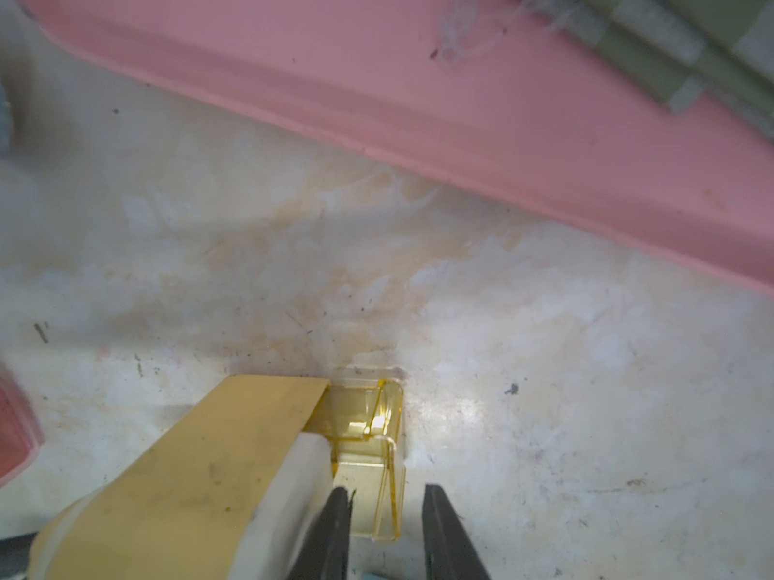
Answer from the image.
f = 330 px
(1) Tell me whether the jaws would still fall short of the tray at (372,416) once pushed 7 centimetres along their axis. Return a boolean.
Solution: False
